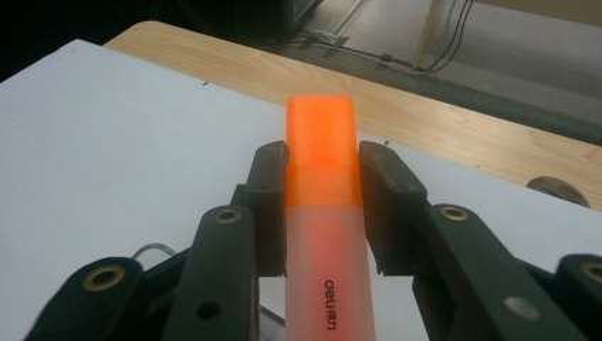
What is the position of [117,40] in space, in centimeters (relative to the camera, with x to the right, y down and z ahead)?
(-25.1, -17.7, 41.9)

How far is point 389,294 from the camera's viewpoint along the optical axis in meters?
0.201

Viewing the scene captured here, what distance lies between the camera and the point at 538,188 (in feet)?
0.901

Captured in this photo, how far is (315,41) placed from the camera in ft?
5.276

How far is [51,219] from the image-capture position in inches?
9.28

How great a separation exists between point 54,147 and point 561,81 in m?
1.877

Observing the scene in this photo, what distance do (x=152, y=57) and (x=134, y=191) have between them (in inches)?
8.78

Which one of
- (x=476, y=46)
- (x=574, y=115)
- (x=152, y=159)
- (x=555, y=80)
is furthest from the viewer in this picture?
(x=476, y=46)

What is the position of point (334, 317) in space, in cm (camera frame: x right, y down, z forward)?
(0.8, 3.4, 7.1)

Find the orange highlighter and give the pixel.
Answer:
[321, 213]

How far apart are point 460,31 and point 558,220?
5.829ft

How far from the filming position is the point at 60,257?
8.58 inches

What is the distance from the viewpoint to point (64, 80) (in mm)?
336

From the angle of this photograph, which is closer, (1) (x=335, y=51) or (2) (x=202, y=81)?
(2) (x=202, y=81)

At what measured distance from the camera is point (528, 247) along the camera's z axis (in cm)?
22.0

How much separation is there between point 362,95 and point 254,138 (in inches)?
5.57

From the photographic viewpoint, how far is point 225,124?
0.295 meters

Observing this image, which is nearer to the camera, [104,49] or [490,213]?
[490,213]
